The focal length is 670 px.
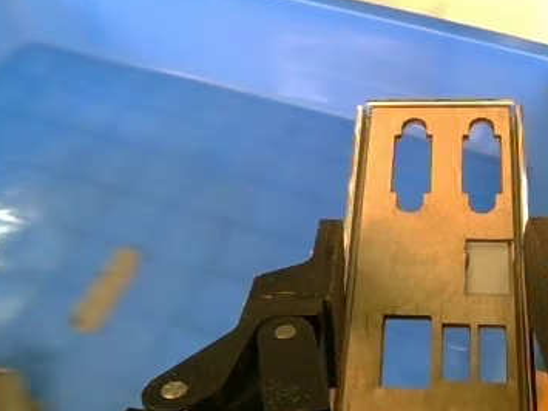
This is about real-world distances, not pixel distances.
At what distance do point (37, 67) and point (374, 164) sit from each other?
0.290 m

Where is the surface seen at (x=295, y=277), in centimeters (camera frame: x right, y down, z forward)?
(0.5, 1.5, 13.8)

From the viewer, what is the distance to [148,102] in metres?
0.382

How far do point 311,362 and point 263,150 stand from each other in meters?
0.247

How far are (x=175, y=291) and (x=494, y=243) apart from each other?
0.171 m

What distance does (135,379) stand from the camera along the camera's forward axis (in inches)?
10.66

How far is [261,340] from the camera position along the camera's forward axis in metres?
0.118

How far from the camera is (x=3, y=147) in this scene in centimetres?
36.5

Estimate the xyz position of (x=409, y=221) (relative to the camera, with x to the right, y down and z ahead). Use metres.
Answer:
(0.034, 0.004, 0.164)

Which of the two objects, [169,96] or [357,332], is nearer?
[357,332]

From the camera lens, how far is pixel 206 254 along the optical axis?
309mm

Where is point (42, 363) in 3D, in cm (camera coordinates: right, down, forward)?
(-8.9, 6.2, 28.0)

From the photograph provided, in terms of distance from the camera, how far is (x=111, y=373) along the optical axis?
0.273 metres

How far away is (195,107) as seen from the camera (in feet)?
1.237

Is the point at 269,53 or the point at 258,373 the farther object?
the point at 269,53

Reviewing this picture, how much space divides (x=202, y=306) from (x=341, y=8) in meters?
0.158

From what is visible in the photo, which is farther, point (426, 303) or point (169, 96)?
point (169, 96)

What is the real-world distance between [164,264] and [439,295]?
0.578ft

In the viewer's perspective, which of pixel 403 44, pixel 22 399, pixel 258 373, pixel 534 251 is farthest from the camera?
pixel 403 44

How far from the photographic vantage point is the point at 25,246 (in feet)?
1.052

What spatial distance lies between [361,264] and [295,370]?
56mm

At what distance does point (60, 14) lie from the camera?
410mm

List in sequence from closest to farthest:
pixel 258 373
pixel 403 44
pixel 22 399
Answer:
pixel 258 373 < pixel 22 399 < pixel 403 44
